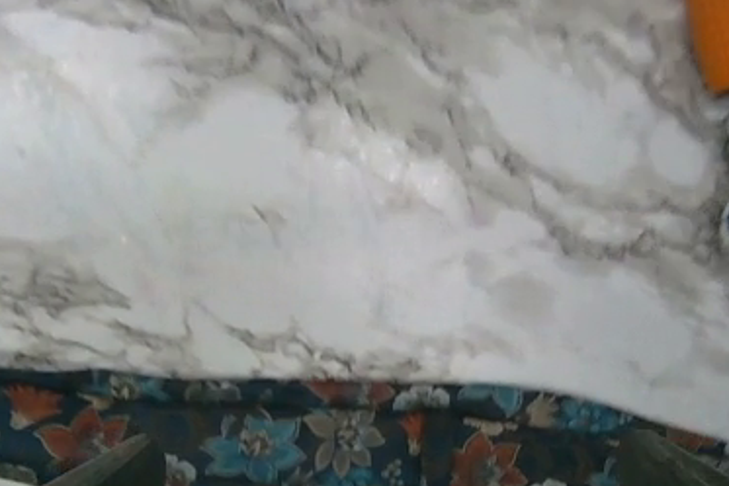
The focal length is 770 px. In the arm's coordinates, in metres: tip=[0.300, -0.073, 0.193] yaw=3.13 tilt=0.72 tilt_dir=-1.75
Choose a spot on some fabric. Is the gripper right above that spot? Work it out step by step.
Fabric: at (509, 465)
Spot straight below the gripper: (344, 325)
Offset right in the picture ≈ 0.070 m
Offset up in the picture ≈ -0.061 m
Picture right, in the arm's axes = (cos(yaw), sin(yaw)) = (cos(3.13), sin(3.13)) = (-1.000, 0.012)
Picture up, in the arm's axes = (-sin(yaw), cos(yaw)) = (-0.012, -1.000)
Move = offset right · picture right + offset up · picture up = 0.070 · (-1.000, 0.012) + (-0.061) · (-0.012, -1.000) = (-0.069, 0.062) m
Target = tip + move = (0.300, -0.073) + (-0.069, 0.062) = (0.231, -0.011) m
Distance to move = √((-0.069)² + 0.062²) = 0.093 m
Lined up (within 0.02 m)? 0.093 ≥ 0.02, so no
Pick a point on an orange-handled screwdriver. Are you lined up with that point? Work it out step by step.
Orange-handled screwdriver: at (722, 0)
Spot straight below the gripper: (344, 325)
Offset right in the picture ≈ 0.151 m
Offset up in the picture ≈ 0.131 m
Picture right, in the arm's axes = (cos(yaw), sin(yaw)) = (cos(3.13), sin(3.13)) = (-1.000, 0.012)
Picture up, in the arm's axes = (-sin(yaw), cos(yaw)) = (-0.012, -1.000)
Move = offset right · picture right + offset up · picture up = 0.151 · (-1.000, 0.012) + 0.131 · (-0.012, -1.000) = (-0.153, -0.129) m
Target = tip + move = (0.300, -0.073) + (-0.153, -0.129) = (0.147, -0.202) m
Distance to move = √((-0.153)² + (-0.129)²) = 0.200 m
Lined up (within 0.02 m)? 0.200 ≥ 0.02, so no
